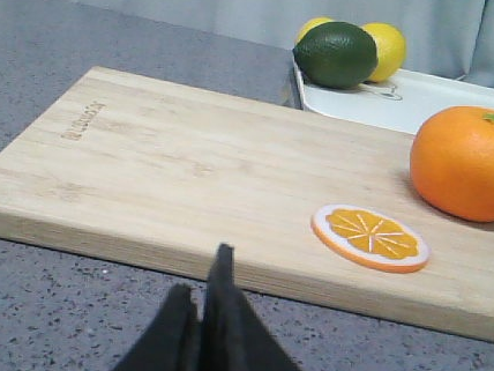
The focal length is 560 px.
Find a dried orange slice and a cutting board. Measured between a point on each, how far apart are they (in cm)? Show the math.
Dried orange slice: pixel (369, 238), depth ≈ 28.1 cm
Cutting board: pixel (139, 171), depth ≈ 30.6 cm
Gap across the image ≈ 12.3 cm
Depth gap = 30.6 − 28.1 = 2.5 cm
Distance = √(gap across the image² + depth gap²) = √(12.3² + 2.5²) = 12.6 cm
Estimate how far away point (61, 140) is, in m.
0.322
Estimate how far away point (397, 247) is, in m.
0.278
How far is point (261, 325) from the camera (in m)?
0.101
